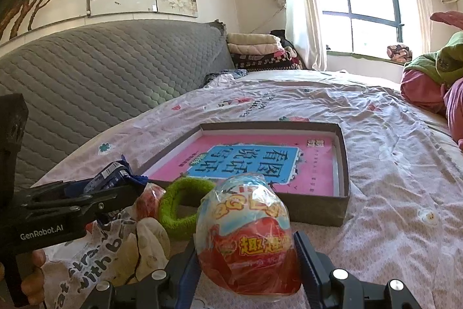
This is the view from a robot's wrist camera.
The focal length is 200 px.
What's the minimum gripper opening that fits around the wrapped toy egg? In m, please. A grasp on the wrapped toy egg requires a jaw opening of about 0.048 m.
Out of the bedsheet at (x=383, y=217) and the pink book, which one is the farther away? Between the pink book and the bedsheet, the one that lies farther from the camera is the pink book.
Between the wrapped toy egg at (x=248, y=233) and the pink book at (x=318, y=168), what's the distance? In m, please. The distance of the wrapped toy egg from the pink book is about 0.217 m.
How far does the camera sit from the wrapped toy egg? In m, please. The range from the camera to the wrapped toy egg is 0.084 m.
